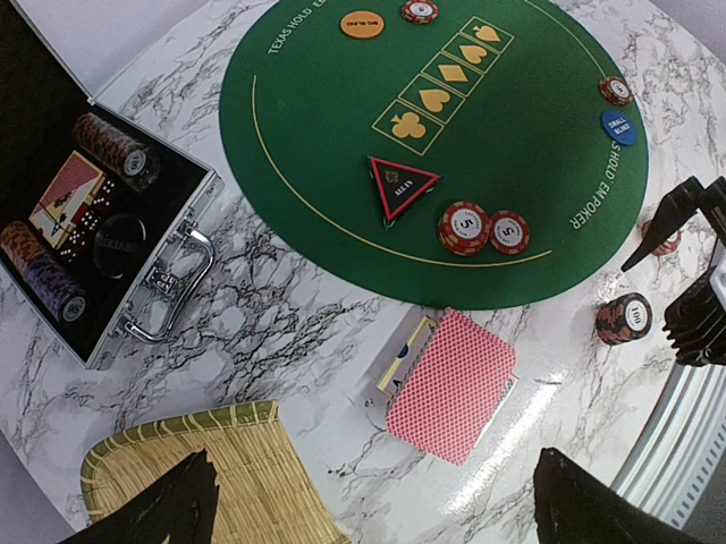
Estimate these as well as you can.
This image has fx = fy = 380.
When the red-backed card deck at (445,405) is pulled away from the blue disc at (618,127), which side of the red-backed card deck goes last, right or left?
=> right
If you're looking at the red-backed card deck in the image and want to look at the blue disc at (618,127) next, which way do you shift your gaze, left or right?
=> right
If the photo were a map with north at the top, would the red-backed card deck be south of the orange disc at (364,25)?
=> yes
